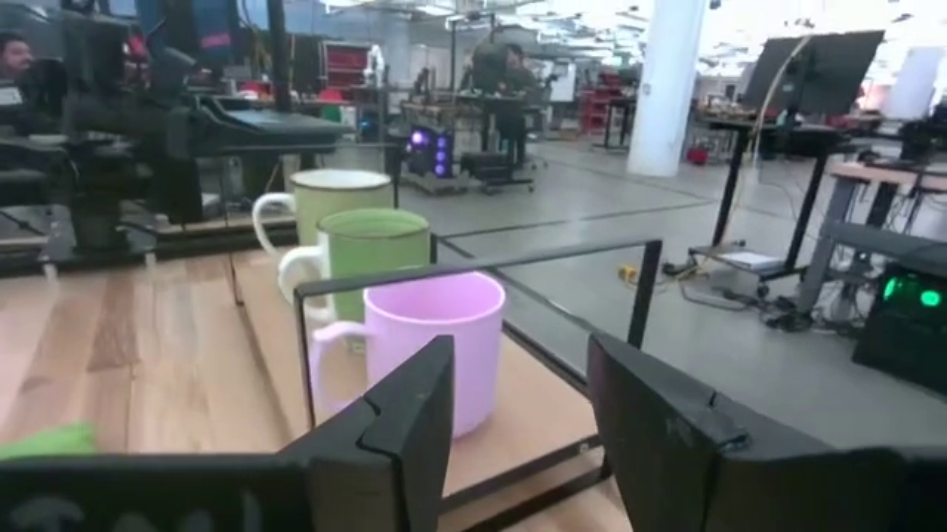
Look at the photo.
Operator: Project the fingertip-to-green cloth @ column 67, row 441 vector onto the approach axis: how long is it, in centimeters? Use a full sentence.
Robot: Along the gripper's pointing direction, the green cloth @ column 67, row 441 lies ahead of the fingertips by 16.2 centimeters.
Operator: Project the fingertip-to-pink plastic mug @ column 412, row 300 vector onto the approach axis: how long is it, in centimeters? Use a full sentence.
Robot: Along the gripper's pointing direction, the pink plastic mug @ column 412, row 300 lies ahead of the fingertips by 18.7 centimeters.
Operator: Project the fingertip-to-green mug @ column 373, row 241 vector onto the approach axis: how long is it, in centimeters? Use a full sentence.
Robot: Along the gripper's pointing direction, the green mug @ column 373, row 241 lies ahead of the fingertips by 23.6 centimeters.
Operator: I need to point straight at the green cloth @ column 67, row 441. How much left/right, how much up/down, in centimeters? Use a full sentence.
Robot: The horizontal and vertical correction to target the green cloth @ column 67, row 441 is 28.4 centimeters left and 16.5 centimeters down.
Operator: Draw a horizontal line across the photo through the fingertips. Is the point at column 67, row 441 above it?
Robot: No.
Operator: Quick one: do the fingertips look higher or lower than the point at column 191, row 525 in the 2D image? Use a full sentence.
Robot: The fingertips are higher in the 2D image.
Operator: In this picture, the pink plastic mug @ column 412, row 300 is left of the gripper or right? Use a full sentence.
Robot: In the photo, the pink plastic mug @ column 412, row 300 is found to the left of the gripper.
